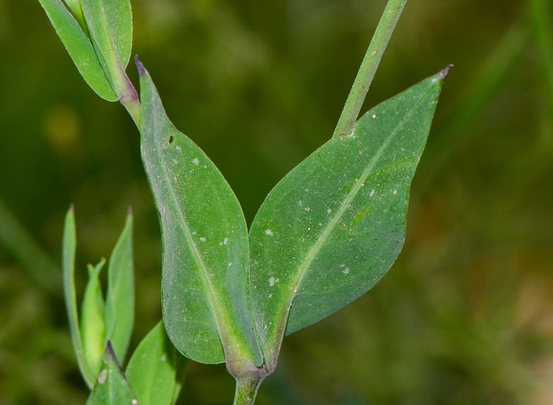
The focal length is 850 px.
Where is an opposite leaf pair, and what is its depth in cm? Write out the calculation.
Location: (285, 233)
Edges: (163, 303), (448, 69)
Apparent size = √((448 - 163)² + (303 - 69)²) = 369 px
Actual size ≈ 5.2 cm
Distance = focal length · actual size / apparent size = 850 · 5.2 / 369 = 12.0 cm
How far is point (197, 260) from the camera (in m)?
0.12
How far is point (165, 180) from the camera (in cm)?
11.4
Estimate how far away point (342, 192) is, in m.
0.12
